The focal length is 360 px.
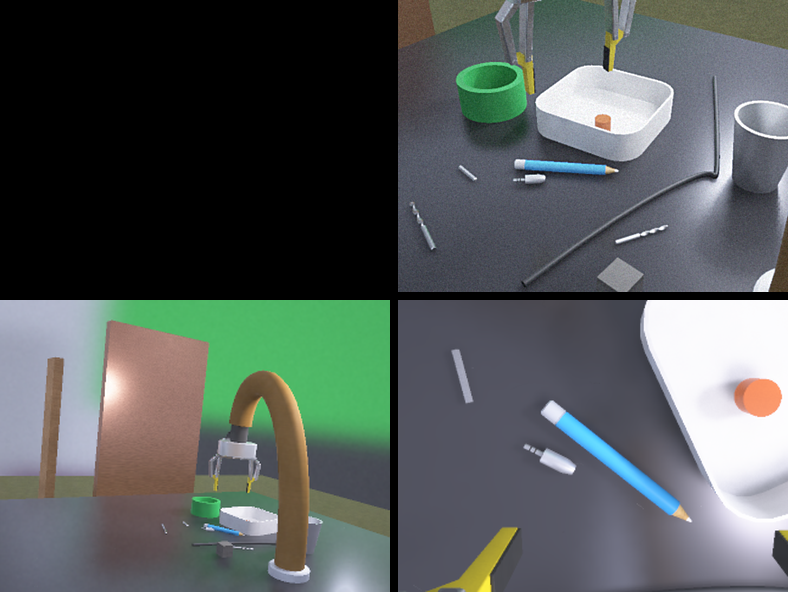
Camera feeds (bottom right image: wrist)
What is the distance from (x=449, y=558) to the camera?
273mm

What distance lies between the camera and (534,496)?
10.15 inches

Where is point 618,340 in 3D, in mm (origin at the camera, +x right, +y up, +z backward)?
(17, 68, -231)

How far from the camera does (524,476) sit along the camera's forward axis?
25.5cm

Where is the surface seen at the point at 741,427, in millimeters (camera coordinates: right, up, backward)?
(99, 13, -233)

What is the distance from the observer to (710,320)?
0.220m

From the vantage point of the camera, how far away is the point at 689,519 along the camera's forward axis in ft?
0.803

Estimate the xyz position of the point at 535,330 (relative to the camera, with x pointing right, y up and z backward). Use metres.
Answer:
(-0.036, 0.074, -0.234)

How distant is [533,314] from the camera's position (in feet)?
0.761

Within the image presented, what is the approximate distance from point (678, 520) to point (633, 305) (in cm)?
14.9

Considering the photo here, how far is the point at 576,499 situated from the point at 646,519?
0.168 feet

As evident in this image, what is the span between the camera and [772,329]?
0.218 metres

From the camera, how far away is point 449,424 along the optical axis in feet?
0.826

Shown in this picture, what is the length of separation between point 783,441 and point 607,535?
13.8 cm

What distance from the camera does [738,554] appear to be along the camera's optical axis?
25.5cm
